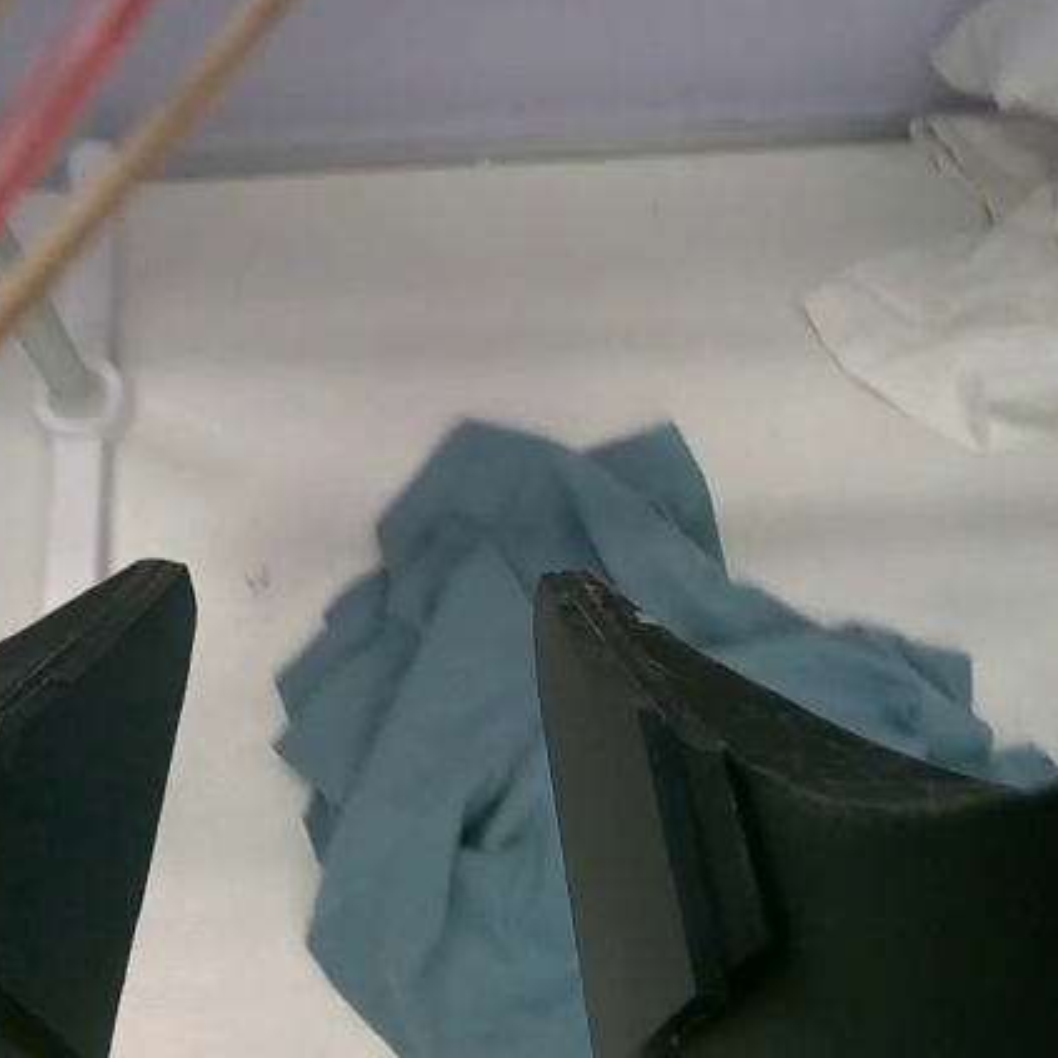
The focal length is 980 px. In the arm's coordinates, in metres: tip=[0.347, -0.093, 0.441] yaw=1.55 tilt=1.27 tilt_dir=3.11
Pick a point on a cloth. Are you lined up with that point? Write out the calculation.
Cloth: pixel (441, 926)
Where the gripper would land if it went straight down: (353, 784)
Gap right in the picture ≈ 0.044 m
Gap up in the picture ≈ -0.068 m
Picture right, in the arm's axes = (cos(yaw), sin(yaw)) = (cos(1.55), sin(1.55)) = (0.021, 1.000)
Picture up, in the arm's axes = (-sin(yaw), cos(yaw)) = (-1.000, 0.021)
Move = gap right × picture right + gap up × picture up = 0.044 × (0.021, 1.000) + (-0.068) × (-1.000, 0.021) = (0.069, 0.043) m
Target = tip + move = (0.347, -0.093) + (0.069, 0.043) = (0.416, -0.050) m
Length of the move = √(0.069² + 0.043²) = 0.081 m
Lined up (within 0.02 m)? 0.081 ≥ 0.02, so no
